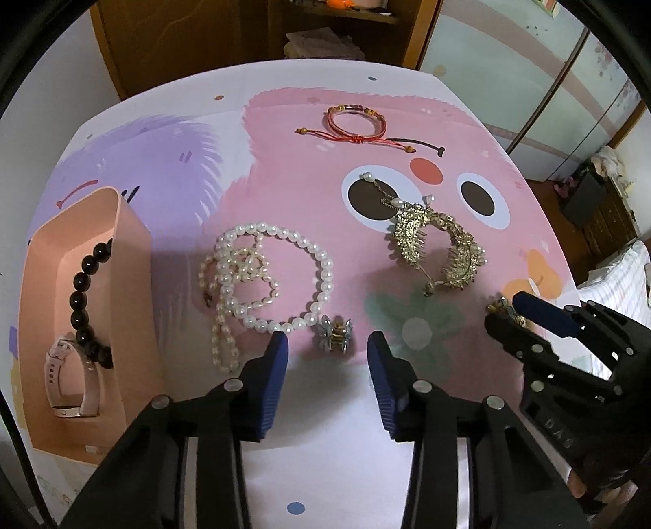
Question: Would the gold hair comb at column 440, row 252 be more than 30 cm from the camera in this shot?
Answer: no

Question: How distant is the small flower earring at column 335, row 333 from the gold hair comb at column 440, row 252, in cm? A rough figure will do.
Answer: The distance separating the gold hair comb at column 440, row 252 and the small flower earring at column 335, row 333 is roughly 10 cm.

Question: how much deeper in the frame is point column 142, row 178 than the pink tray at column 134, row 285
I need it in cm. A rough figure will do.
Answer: The distance from the camera to point column 142, row 178 exceeds that to the pink tray at column 134, row 285 by 6 cm.

